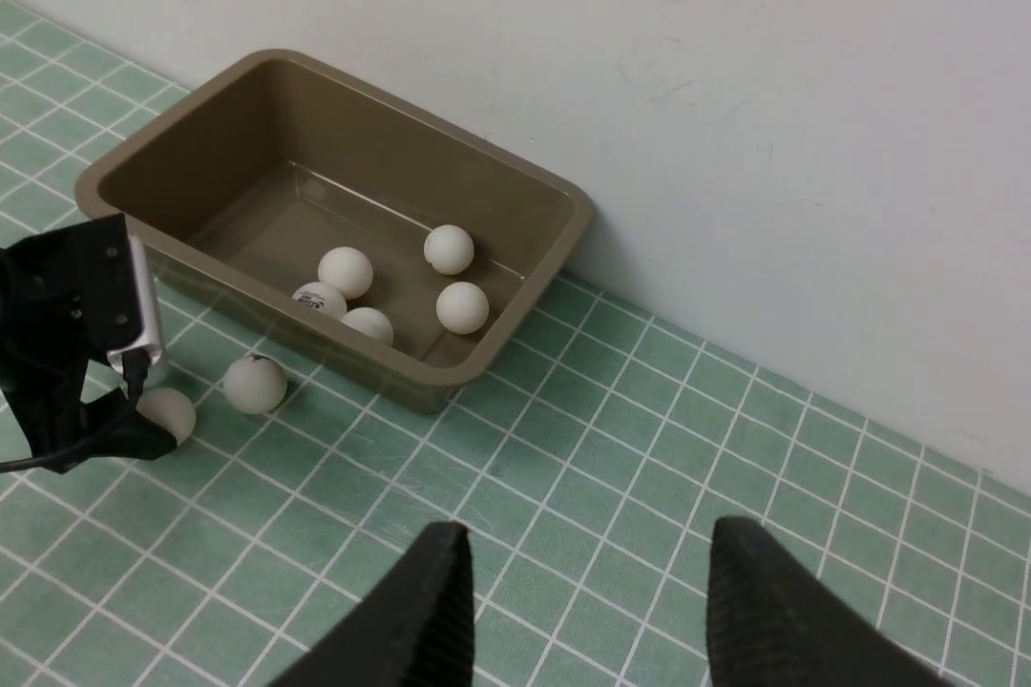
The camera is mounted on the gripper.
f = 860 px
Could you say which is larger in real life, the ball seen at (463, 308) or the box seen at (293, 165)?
box
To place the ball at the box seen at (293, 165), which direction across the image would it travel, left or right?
left
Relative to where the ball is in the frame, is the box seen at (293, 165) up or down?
up
